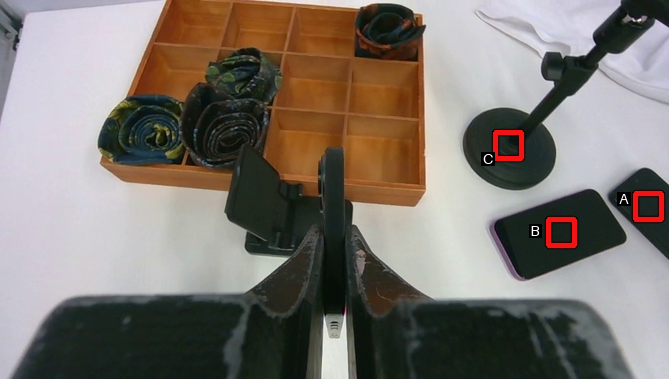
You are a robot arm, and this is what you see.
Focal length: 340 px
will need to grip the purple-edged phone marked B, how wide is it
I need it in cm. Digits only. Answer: 7.0
